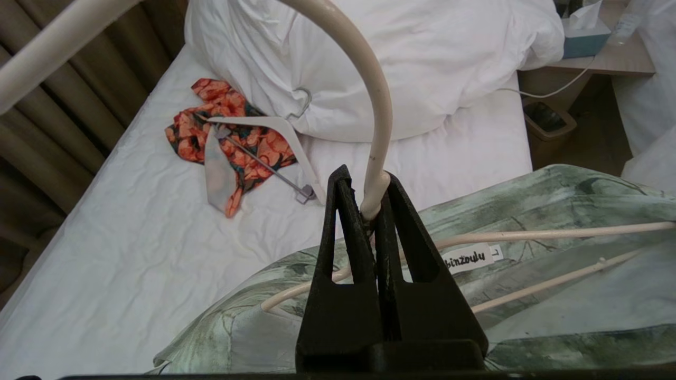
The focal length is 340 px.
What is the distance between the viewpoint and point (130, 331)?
708mm

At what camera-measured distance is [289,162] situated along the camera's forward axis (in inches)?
36.79

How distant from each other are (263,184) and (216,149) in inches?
6.58

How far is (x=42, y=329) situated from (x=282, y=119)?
71.7 centimetres

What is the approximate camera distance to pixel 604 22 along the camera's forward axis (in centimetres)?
120.8

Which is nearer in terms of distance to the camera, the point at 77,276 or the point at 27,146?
the point at 77,276

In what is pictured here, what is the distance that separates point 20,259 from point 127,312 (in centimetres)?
113.4

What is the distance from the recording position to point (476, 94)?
878 mm

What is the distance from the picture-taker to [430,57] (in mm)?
812

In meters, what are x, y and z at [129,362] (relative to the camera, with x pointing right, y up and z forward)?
(-0.422, -0.344, 0.673)

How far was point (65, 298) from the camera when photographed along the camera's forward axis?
29.66 inches

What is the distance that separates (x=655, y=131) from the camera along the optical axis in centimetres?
109.4

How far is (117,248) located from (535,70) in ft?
4.74

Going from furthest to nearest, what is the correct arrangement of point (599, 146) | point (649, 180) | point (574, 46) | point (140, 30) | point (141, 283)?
point (140, 30)
point (599, 146)
point (574, 46)
point (649, 180)
point (141, 283)

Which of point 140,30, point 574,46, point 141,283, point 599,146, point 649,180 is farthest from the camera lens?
point 140,30

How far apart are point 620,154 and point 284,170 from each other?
1248 mm

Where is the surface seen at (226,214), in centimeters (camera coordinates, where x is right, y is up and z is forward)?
(-28.3, -5.7, 85.1)

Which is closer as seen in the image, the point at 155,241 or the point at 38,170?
the point at 155,241

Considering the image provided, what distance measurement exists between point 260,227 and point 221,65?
52.7cm

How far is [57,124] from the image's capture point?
1361 millimetres

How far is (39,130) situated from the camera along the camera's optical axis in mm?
1334

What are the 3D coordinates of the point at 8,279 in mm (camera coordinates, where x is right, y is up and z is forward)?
(-1371, -368, 1391)
